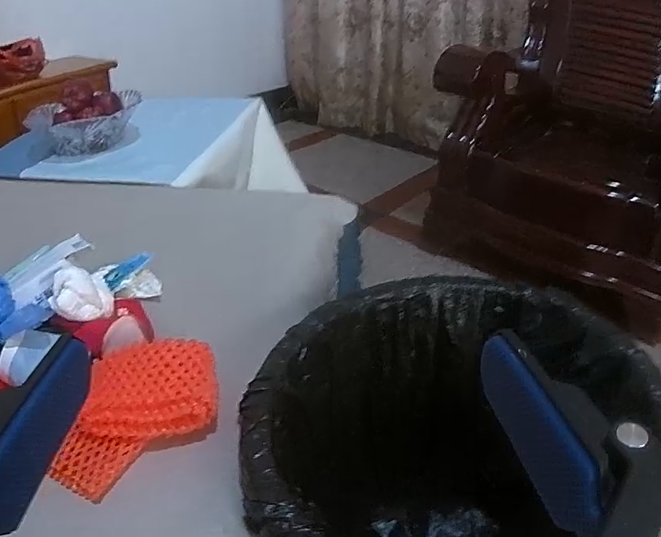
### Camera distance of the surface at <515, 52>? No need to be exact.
1.6 meters

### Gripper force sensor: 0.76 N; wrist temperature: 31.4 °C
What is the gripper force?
0.76 N

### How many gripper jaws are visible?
Two jaws

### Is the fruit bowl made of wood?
No, the bowl holding the fruit is clear and glass-like.

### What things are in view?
There is a black-lined bin, orange netting, crumpled litter, a bowl of dark red fruit, tables, a curtain and a dark wooden armchair.

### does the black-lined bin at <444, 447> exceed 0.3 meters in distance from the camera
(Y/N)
Y

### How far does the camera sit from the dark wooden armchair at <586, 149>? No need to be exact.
1.4 meters

